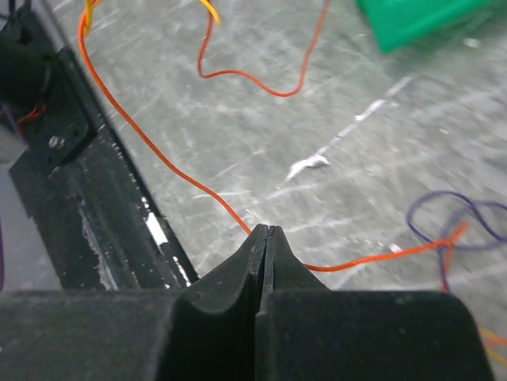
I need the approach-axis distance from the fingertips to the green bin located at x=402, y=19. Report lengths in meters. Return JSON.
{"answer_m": 0.123}

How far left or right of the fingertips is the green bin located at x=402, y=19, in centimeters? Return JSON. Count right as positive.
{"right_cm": 7.6}

